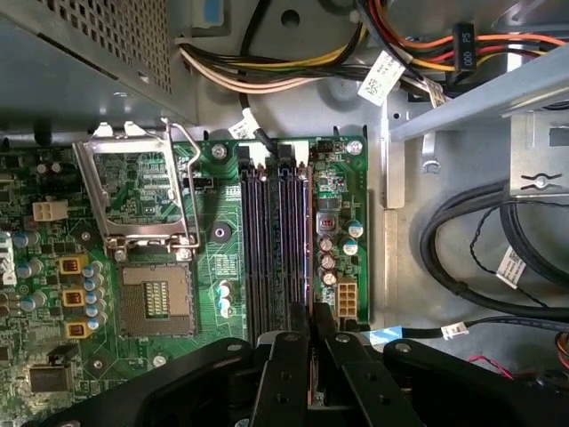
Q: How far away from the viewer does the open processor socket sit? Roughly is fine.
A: about 195 mm
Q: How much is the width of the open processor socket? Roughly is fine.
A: about 40 mm
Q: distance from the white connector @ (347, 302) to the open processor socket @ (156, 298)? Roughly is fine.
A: about 105 mm
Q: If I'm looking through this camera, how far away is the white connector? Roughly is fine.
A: about 184 mm
